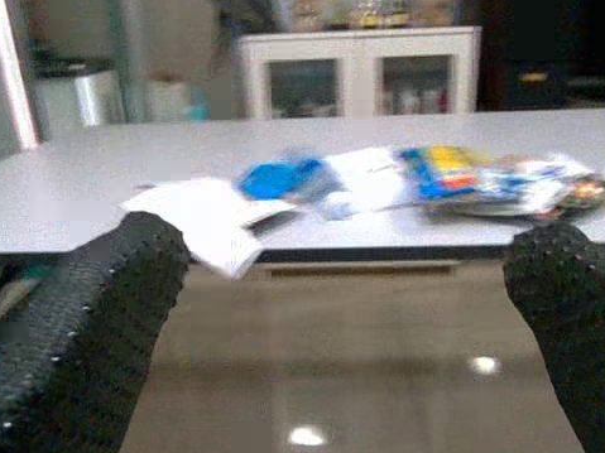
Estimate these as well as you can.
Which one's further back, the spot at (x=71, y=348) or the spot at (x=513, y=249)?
spot at (x=513, y=249)
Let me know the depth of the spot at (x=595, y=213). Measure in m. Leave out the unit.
0.540
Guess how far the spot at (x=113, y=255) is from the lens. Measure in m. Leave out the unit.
0.080
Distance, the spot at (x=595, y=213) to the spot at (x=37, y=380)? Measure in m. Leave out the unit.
0.591
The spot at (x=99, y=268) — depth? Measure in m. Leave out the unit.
0.076
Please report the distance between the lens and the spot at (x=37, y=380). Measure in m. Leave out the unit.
0.061
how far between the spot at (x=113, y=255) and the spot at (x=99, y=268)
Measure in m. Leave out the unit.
0.004
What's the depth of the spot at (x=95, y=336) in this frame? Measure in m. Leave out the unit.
0.069
